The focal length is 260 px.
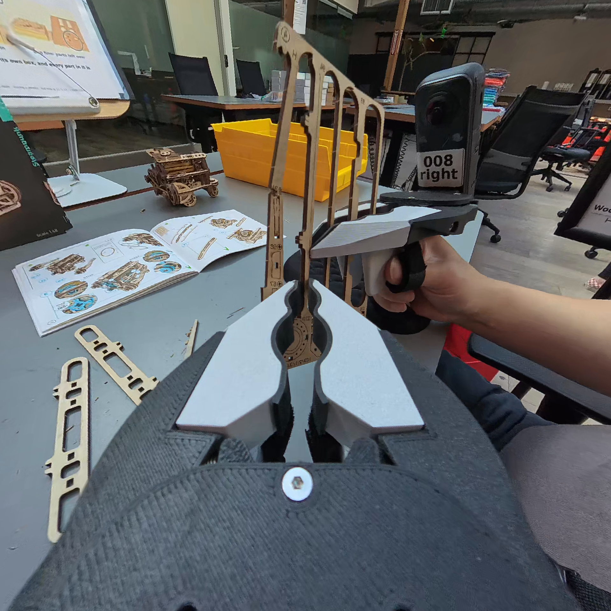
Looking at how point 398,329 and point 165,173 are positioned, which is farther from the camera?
point 165,173

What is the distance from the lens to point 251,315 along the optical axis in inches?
4.11

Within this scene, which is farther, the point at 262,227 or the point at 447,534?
the point at 262,227

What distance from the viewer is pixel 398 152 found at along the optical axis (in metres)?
1.56

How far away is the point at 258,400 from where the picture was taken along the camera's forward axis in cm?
7.0

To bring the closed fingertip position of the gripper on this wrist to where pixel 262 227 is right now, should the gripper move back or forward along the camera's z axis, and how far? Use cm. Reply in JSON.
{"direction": "forward", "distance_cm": 27.1}

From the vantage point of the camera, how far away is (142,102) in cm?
370.5

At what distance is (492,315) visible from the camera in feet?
0.79

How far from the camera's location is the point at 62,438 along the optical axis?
0.547ft

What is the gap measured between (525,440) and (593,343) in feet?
0.36

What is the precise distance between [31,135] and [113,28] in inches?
65.12

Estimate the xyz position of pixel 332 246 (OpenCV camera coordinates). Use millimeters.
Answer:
(15, -34, 147)

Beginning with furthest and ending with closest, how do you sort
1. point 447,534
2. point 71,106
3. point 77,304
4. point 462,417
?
point 71,106 → point 77,304 → point 462,417 → point 447,534

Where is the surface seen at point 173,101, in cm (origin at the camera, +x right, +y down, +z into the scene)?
(-107.3, -166.7, 208.9)

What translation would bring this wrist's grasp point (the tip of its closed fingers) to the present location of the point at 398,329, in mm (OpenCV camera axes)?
(95, 39, 108)

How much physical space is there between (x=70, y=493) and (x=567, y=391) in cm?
56.0

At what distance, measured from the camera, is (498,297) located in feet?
0.77

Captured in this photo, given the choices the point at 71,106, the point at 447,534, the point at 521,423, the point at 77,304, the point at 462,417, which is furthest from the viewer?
the point at 71,106

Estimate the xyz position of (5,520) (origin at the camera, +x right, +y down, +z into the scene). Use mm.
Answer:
(-161, 115, 138)

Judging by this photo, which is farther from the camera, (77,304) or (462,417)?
(77,304)

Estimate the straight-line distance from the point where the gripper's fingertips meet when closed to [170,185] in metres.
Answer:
0.38

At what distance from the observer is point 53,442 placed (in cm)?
16.7

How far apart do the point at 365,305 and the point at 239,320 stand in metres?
0.11

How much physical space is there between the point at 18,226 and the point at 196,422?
44.4 centimetres

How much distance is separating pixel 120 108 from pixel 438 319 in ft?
1.94

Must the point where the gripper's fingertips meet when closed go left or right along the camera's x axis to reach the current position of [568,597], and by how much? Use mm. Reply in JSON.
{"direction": "right", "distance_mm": 42}

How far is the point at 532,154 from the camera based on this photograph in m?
1.84
